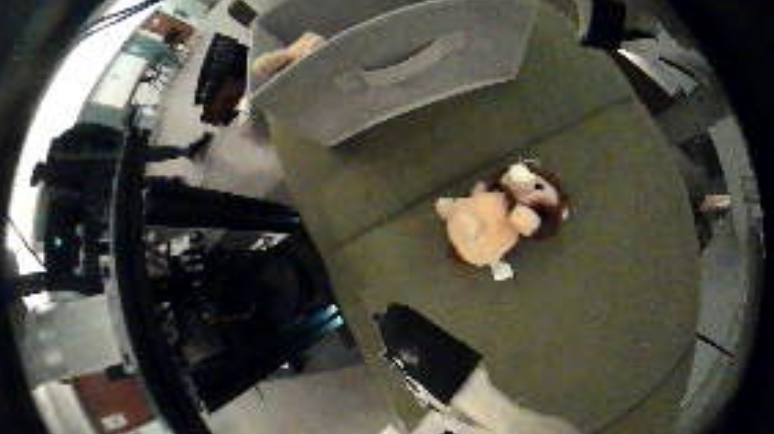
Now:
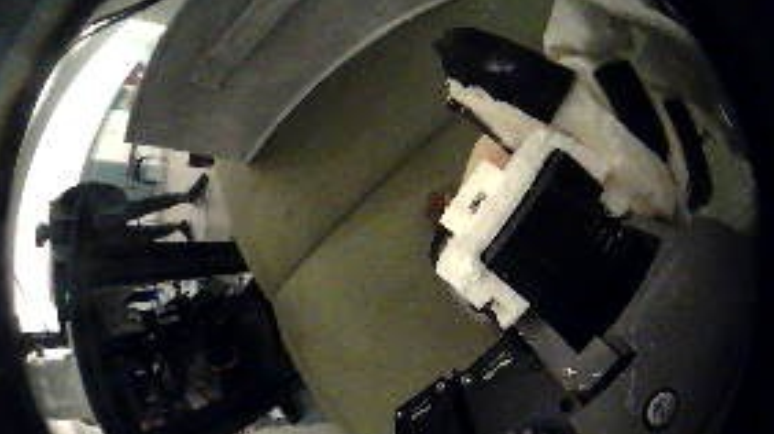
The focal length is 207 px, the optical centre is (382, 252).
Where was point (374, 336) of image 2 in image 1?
[419, 280]
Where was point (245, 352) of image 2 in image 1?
[257, 306]
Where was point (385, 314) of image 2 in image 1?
[429, 267]
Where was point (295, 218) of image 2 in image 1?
[371, 199]
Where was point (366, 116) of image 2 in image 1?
[436, 149]
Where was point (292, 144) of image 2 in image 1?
[375, 147]
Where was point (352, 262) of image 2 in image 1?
[413, 235]
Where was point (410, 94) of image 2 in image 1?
[465, 145]
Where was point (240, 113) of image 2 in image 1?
[345, 114]
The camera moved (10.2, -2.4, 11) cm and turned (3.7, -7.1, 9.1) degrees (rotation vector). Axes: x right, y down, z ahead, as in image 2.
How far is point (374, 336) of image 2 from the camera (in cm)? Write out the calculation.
In image 1: (419, 280)
Lens distortion: small
Corrected for the turn = (419, 280) rotated by (-3.7, 7.1, -9.1) degrees = (452, 286)
Disparity in x = 452 - 374 = 78 px
Pixels from centre = 452 - 382 = 70 px
Depth = (focal length * move right - pixels from centre * move ahead) / disparity = (207 * 10.2 - 70 * 11) / 78 = (2111.4 - 770) / 78 = 1341.4 / 78 = 17.2 cm
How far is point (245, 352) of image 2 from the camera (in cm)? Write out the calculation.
In image 1: (257, 306)
Lens distortion: too large to triangulate
Depth by eye ~ 46.0 cm
